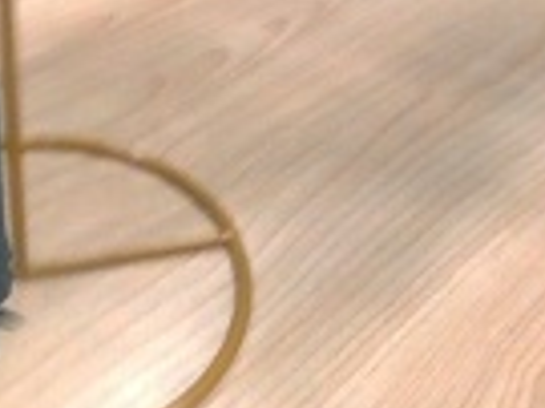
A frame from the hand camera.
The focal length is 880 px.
As far as I can tell, pixel (494, 313) is thirty-two centimetres from the camera.
Taking depth into account, pixel (333, 304) and pixel (58, 78) are eighteen centimetres apart.
Measured from the camera, pixel (296, 240) is thirty-four centimetres away.
From the camera's viewpoint, the farther of pixel (58, 78) and pixel (534, 353) is pixel (58, 78).
Ranking pixel (401, 373) and pixel (385, 244) by depth, the farther comes out as pixel (385, 244).
Pixel (333, 304) appears at a camera distance of thirty-two centimetres.
